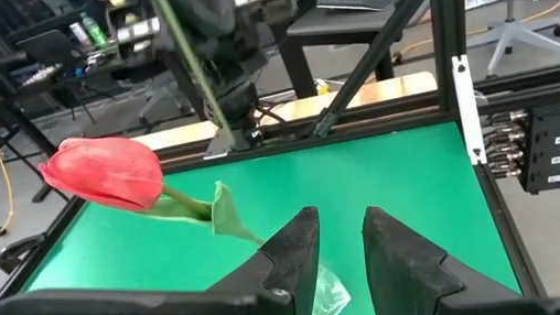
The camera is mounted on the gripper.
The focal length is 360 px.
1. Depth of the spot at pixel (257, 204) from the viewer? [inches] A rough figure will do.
22 in.
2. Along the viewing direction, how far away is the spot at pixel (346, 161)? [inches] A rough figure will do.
22 in.
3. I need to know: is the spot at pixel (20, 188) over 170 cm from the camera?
Yes.
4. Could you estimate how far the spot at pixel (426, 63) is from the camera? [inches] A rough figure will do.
86 in.
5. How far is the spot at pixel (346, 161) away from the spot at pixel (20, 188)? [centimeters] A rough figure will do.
342 cm.
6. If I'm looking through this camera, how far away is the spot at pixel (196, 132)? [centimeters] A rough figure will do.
80 cm.
